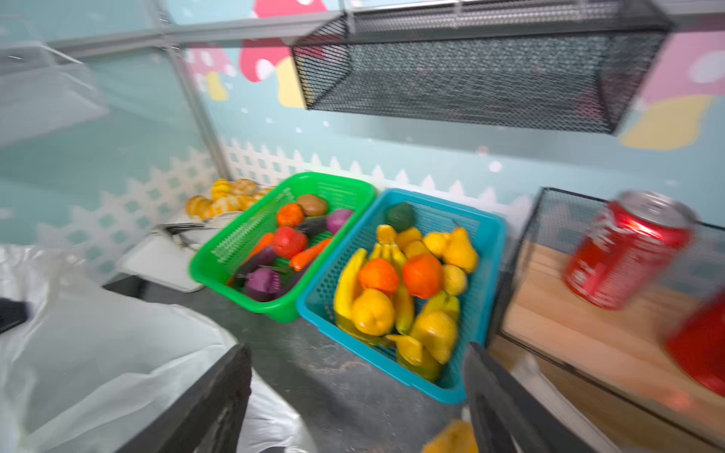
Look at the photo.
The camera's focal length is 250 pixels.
[request] Let's figure out how wide the blue basket @ (436, 213) is.
[reply] ~26.5 centimetres
[request] In this picture, how far from the camera is the blue basket @ (436, 213)?
[reply] ~55.8 centimetres
